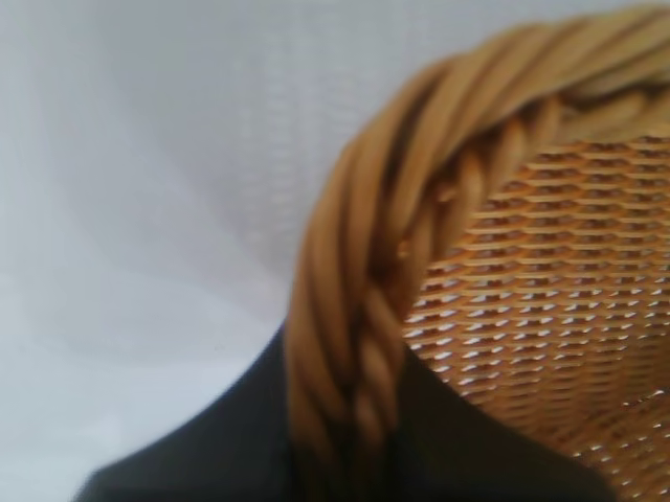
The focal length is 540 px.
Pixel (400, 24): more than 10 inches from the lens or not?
No
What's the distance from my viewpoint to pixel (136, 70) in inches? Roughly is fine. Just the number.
7
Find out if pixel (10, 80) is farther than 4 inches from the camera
Yes
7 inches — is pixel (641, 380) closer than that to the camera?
No
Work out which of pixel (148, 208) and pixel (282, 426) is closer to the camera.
pixel (282, 426)
